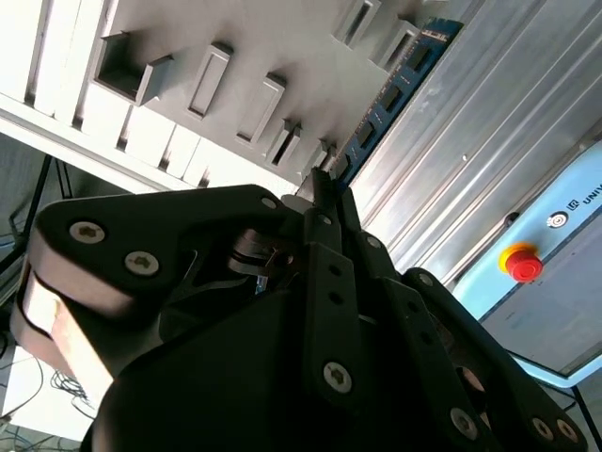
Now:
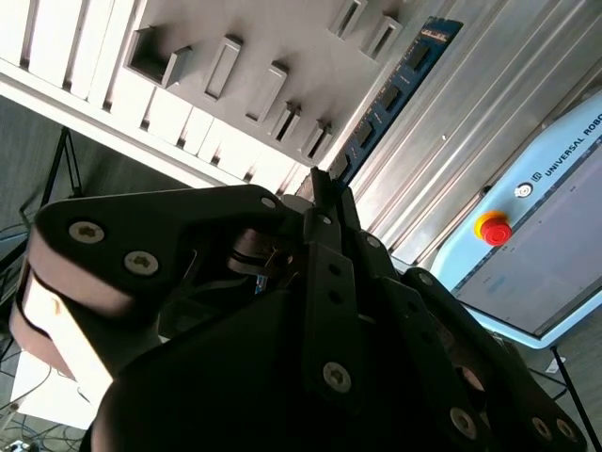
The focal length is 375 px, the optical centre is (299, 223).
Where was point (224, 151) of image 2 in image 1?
[213, 173]
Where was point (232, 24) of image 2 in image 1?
[220, 30]
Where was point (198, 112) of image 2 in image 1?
[182, 131]
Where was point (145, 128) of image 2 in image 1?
[122, 148]
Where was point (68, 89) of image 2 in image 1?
[31, 104]
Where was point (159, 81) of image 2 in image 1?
[132, 97]
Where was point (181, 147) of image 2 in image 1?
[163, 169]
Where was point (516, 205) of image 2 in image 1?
[548, 236]
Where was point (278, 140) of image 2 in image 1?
[275, 164]
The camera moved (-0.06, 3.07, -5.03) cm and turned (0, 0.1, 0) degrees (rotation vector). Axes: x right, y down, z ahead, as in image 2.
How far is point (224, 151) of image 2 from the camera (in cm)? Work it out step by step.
Same point in image 1: (213, 173)
Lens distortion: small
Without the rotation = (213, 173) rotated by (0, -0.1, 0) degrees = (212, 173)
Shift in y = 173 - 151 = 22 px
Pixels from centre = 173 - 223 = -50 px
Depth = (focal length * move down - pixels from centre * move ahead) / shift = (375 * 3.07 - (-50) * (-5.03)) / 22 = (1151.25 - 251.5) / 22 = 899.75 / 22 = 40.9 cm
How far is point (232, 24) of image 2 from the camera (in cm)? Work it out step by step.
Same point in image 1: (220, 30)
Lens distortion: small
Without the rotation = (220, 30) rotated by (0, -0.1, 0) degrees = (219, 30)
Shift in x = 219 - 232 = -13 px
Pixels from centre = 219 - 299 = -80 px
Depth = (focal length * move right - pixels from centre * move ahead) / shift = (375 * (-0.06) - (-80) * (-5.03)) / (-13) = (-22.5 - 402.4) / (-13) = -424.9 / (-13) = 32.7 cm
